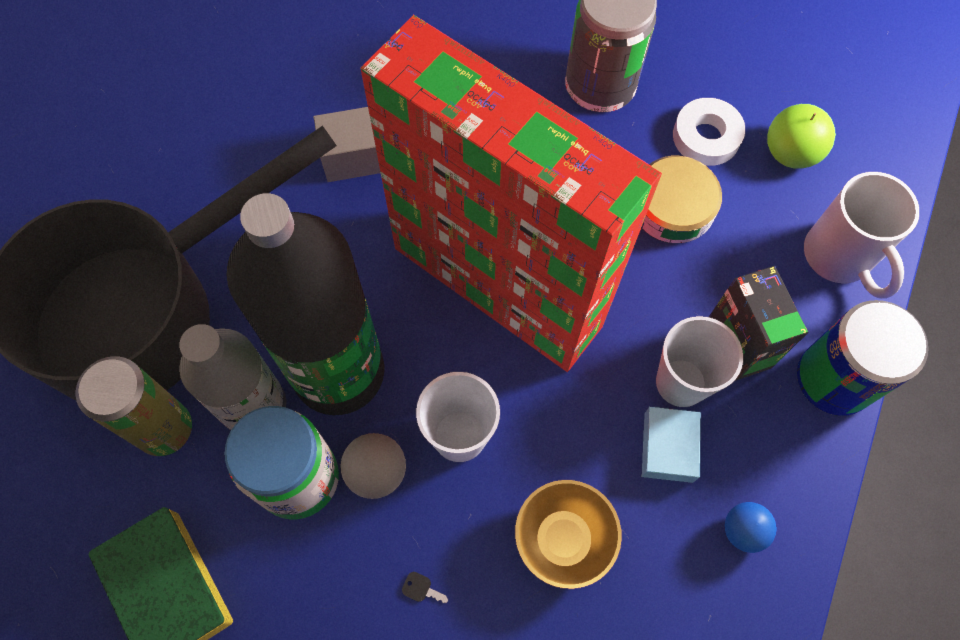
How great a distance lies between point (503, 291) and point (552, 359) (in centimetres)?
9.8

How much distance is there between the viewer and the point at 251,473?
67.3cm

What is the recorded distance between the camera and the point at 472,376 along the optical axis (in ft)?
2.420

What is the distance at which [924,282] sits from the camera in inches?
72.41

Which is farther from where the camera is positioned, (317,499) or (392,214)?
(392,214)

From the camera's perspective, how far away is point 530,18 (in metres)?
0.978

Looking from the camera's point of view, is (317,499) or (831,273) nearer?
(317,499)

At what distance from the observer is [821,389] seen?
30.87 inches

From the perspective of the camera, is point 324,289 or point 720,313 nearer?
point 324,289

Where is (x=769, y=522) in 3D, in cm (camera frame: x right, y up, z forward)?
(24.5, -17.1, 74.0)

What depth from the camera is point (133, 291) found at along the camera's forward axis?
0.851m

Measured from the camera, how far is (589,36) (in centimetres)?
83.2

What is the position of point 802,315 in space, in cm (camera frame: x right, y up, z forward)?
(31.4, 0.4, 85.1)

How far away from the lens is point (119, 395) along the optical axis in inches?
26.73

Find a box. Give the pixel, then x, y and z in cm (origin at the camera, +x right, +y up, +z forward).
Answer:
(760, 319), at (23.8, 0.0, 74.2)

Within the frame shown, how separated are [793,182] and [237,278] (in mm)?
592

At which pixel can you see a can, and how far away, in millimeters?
(682,200), 856 millimeters

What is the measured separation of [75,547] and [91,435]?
0.329ft

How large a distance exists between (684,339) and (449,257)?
8.85 inches
